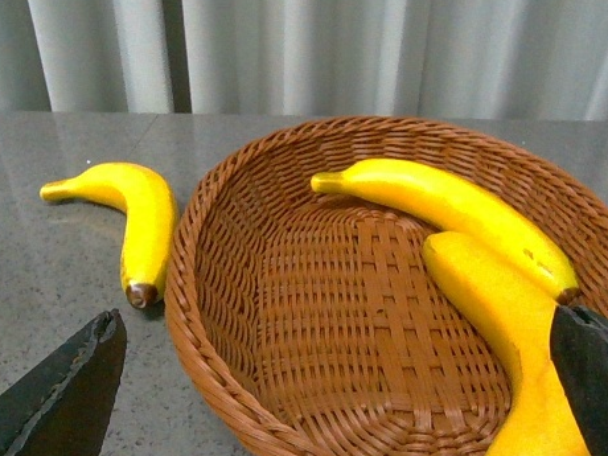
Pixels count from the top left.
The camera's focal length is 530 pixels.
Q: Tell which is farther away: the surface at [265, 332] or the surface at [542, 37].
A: the surface at [542, 37]
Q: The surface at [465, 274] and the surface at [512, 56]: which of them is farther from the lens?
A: the surface at [512, 56]
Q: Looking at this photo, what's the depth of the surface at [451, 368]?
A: 11.3 inches
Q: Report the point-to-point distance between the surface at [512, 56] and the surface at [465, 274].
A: 16.5 inches
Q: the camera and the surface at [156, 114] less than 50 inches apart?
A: yes
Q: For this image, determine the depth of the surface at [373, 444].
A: 9.8 inches
